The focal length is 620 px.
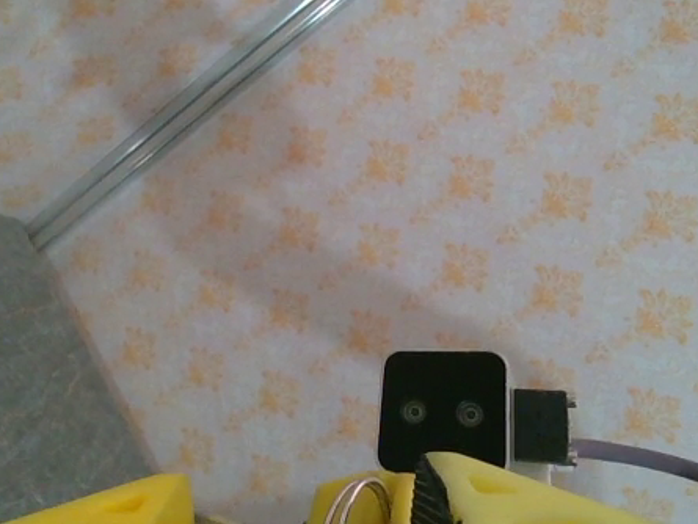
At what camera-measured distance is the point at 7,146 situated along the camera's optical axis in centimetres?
61.9

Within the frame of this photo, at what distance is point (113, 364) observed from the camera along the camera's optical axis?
0.744 m

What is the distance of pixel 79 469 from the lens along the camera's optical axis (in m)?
0.571

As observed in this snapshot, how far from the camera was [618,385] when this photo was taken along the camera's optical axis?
60.9cm

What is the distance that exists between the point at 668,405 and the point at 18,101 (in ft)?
2.251

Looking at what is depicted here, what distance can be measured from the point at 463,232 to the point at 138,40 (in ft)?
1.270

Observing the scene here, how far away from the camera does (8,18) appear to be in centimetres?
49.2

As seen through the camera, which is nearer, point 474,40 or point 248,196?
point 474,40

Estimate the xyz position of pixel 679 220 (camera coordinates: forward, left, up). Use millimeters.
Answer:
(608, -312, 39)

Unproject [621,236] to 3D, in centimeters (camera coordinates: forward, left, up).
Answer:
(61.9, -26.3, 2.5)

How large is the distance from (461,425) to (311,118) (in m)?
0.558

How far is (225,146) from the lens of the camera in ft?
2.393

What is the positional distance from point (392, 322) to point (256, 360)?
16.3 centimetres

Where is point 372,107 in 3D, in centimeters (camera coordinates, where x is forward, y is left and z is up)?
(69.0, -2.5, 17.2)

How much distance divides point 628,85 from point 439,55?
0.189 meters

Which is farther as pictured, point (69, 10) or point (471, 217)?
point (471, 217)

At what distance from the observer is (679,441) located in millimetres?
593

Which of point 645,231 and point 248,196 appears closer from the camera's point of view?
point 645,231

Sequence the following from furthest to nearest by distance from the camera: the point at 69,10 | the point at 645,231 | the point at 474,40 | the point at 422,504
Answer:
the point at 474,40, the point at 645,231, the point at 69,10, the point at 422,504

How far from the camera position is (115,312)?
750 millimetres

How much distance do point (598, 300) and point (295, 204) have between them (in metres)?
0.330

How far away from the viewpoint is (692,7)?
2.033 ft

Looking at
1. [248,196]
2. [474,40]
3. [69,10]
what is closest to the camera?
[69,10]
